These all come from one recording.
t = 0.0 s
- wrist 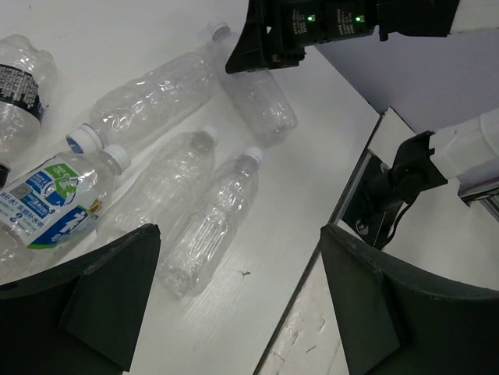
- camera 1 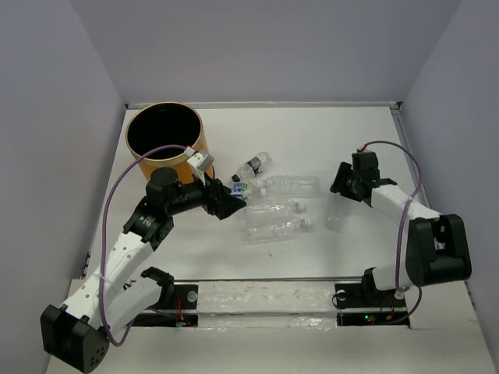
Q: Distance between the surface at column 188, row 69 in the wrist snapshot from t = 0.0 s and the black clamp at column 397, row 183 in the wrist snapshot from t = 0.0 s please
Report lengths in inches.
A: 14.3
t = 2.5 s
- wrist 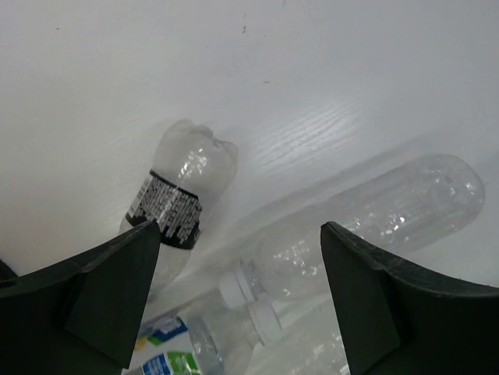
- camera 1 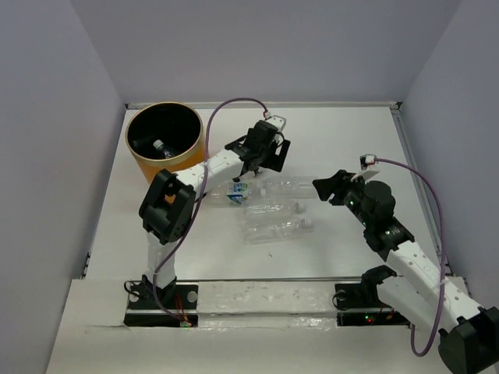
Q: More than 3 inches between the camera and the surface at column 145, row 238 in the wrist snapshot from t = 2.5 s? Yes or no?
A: Yes.
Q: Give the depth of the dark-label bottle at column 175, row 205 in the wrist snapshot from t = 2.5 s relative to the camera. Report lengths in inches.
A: 8.3
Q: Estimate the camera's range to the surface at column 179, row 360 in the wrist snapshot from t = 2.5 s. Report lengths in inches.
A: 8.0
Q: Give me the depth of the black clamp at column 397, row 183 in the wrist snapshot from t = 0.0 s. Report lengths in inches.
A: 19.1
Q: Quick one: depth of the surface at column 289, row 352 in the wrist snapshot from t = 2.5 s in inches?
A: 10.6
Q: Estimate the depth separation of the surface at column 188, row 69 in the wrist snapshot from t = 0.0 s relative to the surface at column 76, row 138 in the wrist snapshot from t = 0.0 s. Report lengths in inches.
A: 4.3
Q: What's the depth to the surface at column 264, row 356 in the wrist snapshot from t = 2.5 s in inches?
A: 10.6
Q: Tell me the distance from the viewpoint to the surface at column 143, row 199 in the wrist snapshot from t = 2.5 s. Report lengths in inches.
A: 8.5
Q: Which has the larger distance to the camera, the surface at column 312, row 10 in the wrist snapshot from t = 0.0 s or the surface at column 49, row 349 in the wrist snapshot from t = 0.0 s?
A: surface at column 312, row 10 in the wrist snapshot from t = 0.0 s
